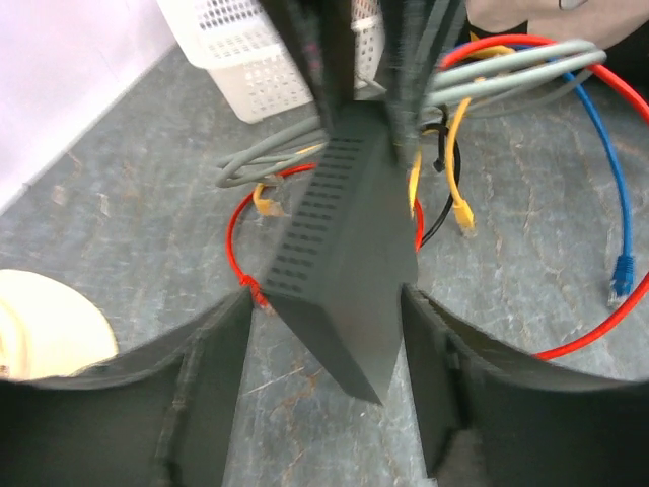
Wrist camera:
Ranking point [200, 188] and point [346, 119] by depth, the farther comes out as point [200, 188].
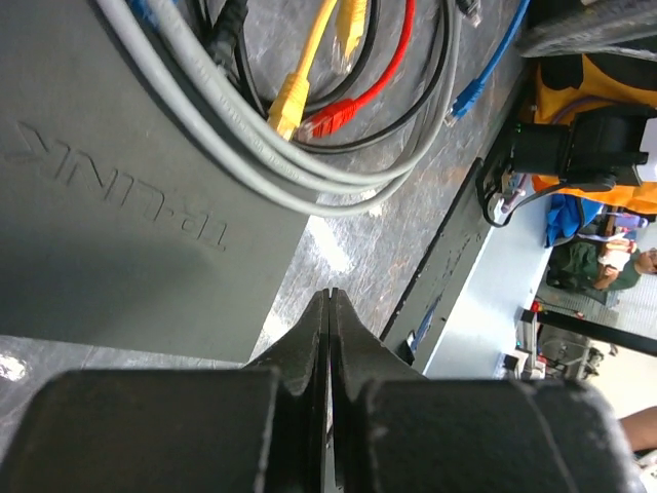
Ranking point [438, 203] and point [418, 52] by depth, the farther comes out as point [438, 203].
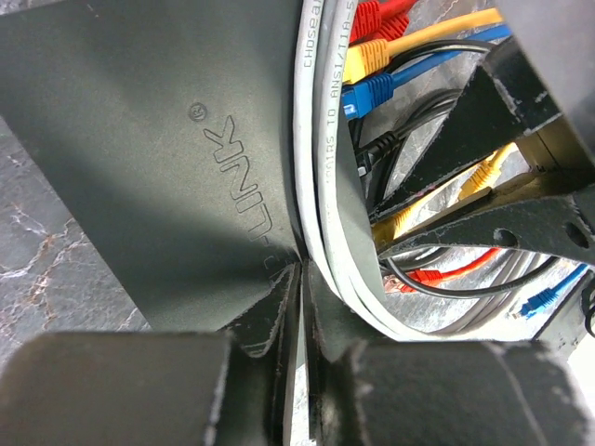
Ranking point [164, 51] and point [320, 189] by depth, the farther comes out as point [320, 189].
